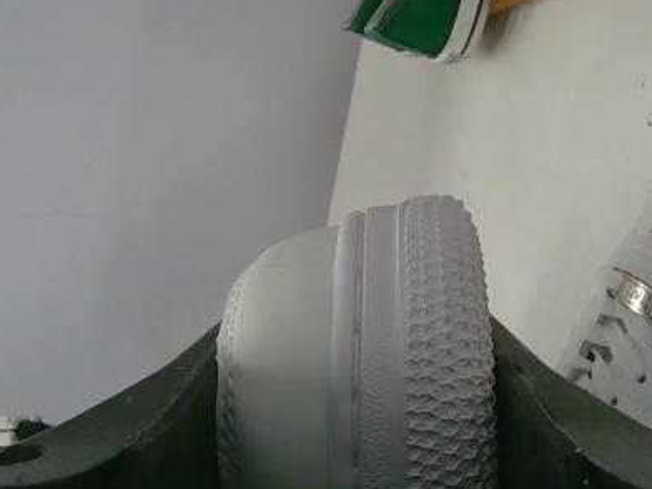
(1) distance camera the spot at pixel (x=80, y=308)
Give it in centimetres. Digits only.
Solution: 89.1
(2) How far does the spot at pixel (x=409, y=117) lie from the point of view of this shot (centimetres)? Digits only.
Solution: 65.2
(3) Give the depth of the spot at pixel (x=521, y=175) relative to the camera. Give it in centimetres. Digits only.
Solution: 44.7
